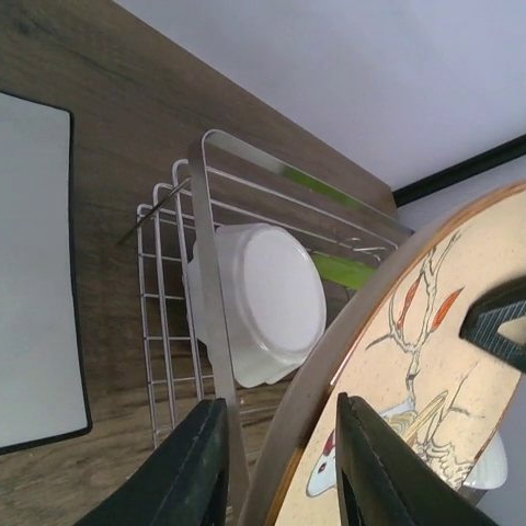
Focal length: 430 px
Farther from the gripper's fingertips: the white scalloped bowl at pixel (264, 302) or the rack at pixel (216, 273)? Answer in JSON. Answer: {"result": "white scalloped bowl"}
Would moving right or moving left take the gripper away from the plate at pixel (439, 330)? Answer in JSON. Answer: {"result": "left"}
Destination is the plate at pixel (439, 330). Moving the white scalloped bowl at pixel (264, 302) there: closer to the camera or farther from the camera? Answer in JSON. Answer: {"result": "closer"}
